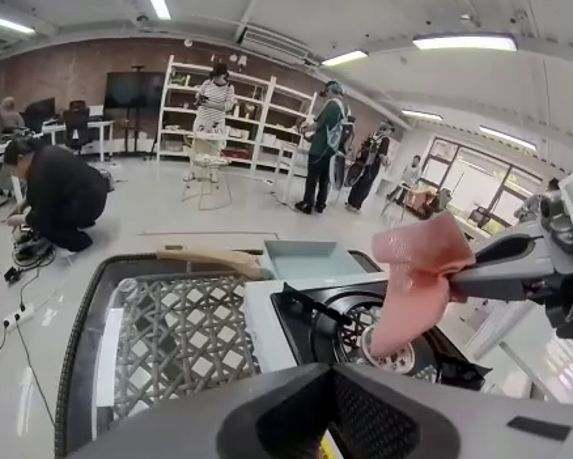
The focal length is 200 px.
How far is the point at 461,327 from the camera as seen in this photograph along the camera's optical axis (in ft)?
4.030

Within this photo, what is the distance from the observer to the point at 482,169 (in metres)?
3.390

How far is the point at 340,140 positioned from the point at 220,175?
218.1cm

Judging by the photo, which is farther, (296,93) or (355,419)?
(296,93)

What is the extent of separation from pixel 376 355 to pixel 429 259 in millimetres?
116

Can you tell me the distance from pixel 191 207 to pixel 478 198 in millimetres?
5846

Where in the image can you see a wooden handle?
[206,255]

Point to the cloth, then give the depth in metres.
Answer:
[417, 285], 0.167 metres

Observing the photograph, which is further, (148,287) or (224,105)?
(224,105)

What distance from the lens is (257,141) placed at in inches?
169.25

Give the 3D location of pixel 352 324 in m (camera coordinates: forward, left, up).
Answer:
(0.198, -0.073, -0.109)

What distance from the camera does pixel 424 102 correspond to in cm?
374.3

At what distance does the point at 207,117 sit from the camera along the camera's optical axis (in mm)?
2577

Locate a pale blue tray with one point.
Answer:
(302, 263)

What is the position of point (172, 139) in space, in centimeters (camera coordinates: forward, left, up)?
(383.4, 236.3, 187.1)

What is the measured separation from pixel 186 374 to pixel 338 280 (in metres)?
0.237

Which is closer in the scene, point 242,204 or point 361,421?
point 361,421

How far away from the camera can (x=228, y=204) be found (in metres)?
2.460

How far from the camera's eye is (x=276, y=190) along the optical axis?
10.768 feet

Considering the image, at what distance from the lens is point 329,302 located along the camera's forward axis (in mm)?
222
